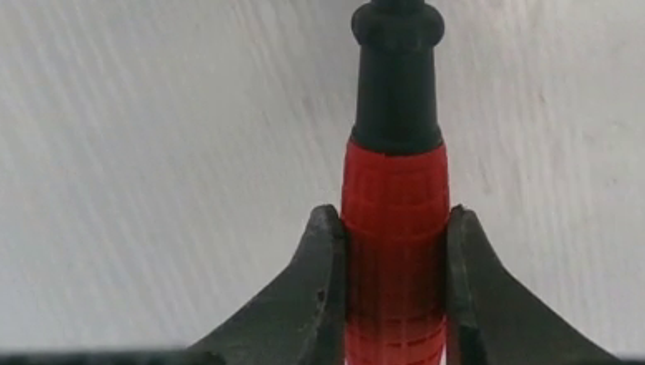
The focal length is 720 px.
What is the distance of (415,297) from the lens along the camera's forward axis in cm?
13.3

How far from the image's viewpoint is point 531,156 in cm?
20.9

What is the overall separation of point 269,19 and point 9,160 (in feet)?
0.292

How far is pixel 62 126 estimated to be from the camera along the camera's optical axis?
0.215 metres

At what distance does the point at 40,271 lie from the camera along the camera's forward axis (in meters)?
0.238

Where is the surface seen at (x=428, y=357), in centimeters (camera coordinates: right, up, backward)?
(2.1, -3.4, -14.0)

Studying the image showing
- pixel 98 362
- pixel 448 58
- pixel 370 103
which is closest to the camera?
pixel 98 362

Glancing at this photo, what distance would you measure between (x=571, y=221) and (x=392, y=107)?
0.119 m

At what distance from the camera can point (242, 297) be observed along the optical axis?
238 mm

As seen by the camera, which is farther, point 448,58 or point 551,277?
point 551,277

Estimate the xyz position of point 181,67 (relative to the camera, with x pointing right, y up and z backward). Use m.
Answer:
(-0.039, 0.032, -0.204)

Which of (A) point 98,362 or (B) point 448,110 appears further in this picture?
(B) point 448,110

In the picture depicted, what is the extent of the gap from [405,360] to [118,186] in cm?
11.8

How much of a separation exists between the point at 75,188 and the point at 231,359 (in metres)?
0.163

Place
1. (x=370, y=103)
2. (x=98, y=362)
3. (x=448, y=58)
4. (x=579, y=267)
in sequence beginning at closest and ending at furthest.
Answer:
(x=98, y=362), (x=370, y=103), (x=448, y=58), (x=579, y=267)

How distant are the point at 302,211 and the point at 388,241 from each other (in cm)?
9.6

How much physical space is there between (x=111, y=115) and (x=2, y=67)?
1.24 inches

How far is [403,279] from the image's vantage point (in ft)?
0.429

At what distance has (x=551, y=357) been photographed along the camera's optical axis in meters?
0.073

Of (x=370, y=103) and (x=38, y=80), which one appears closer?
(x=370, y=103)

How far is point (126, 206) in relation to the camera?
225mm

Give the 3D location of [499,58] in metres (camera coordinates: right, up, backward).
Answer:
(0.050, 0.035, -0.196)

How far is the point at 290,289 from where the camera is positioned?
10.0 cm
